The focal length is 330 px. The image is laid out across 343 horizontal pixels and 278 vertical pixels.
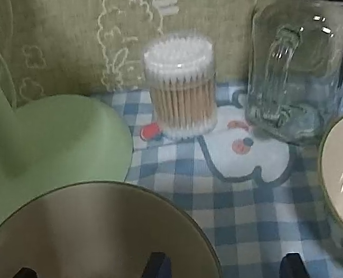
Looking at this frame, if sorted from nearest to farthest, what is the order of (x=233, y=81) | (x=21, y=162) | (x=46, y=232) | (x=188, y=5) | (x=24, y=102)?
1. (x=46, y=232)
2. (x=21, y=162)
3. (x=188, y=5)
4. (x=233, y=81)
5. (x=24, y=102)

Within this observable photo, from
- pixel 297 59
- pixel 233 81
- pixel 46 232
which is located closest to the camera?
pixel 46 232

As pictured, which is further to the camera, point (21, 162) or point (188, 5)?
point (188, 5)

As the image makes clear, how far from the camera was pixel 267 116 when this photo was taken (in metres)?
0.238

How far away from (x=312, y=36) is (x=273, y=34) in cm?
2.4

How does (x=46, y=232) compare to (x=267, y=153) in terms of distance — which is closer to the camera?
(x=46, y=232)

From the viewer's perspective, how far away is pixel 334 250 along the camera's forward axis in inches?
7.09

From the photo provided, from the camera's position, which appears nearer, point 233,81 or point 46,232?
point 46,232

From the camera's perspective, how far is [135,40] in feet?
0.969

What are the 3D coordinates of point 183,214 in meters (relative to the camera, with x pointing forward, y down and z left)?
(0.138, 0.033, -0.005)

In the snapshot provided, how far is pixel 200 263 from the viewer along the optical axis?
124 mm

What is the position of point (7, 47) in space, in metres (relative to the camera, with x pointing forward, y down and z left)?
(0.299, -0.098, 0.172)

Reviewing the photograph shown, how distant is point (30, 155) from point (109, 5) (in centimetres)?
14.4

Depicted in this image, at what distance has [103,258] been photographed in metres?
0.160

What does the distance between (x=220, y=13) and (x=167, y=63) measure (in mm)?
82

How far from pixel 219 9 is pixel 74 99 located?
156mm

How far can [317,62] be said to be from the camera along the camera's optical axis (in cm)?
19.5

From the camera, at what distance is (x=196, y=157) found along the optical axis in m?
0.253

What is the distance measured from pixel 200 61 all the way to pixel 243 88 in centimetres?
8.9

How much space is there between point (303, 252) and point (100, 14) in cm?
25.5

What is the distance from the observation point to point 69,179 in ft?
0.761

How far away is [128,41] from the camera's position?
0.296m

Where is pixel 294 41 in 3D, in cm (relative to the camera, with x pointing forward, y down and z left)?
(18.9, -6.4, -7.5)
